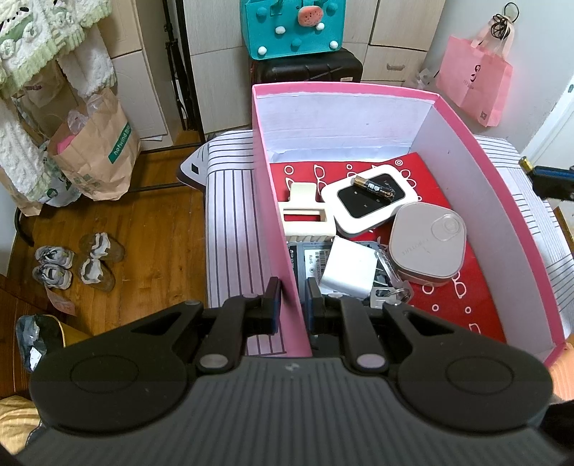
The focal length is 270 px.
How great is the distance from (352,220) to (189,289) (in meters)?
0.790

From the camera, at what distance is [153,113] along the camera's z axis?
101.0cm

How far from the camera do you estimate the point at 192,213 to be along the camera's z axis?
1037 mm

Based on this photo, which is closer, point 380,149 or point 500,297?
point 500,297

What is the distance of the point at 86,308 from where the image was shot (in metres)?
0.787

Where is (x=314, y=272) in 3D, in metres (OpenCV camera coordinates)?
(0.020, 0.043, 0.224)

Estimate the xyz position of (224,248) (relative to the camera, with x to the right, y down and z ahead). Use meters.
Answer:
(-0.062, 0.026, 0.250)

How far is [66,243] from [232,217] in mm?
1164

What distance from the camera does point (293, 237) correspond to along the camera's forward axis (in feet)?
0.753

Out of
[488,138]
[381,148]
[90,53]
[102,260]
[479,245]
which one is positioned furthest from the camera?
[102,260]

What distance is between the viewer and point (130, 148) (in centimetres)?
85.2

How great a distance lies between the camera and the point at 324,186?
0.902 ft

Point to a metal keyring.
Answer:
(396, 284)

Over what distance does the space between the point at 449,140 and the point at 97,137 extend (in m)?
0.935

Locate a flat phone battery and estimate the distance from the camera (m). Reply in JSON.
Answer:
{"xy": [309, 260], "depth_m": 0.229}

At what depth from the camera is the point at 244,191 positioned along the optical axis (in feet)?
0.936

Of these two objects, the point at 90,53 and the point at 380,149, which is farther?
the point at 90,53

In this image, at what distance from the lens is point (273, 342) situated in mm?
204

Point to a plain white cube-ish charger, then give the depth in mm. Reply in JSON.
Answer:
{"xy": [348, 269], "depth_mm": 209}

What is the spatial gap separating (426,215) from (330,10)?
0.713 metres
